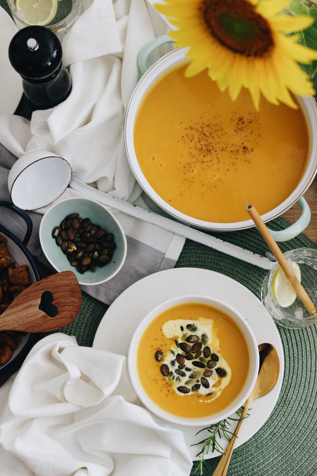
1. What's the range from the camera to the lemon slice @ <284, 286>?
35 inches
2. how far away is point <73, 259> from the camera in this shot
36 inches
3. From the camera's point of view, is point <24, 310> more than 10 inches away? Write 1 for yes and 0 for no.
1
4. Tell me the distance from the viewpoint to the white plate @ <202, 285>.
35 inches
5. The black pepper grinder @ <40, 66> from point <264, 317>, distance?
16 inches
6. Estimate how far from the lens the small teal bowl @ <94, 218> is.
36 inches
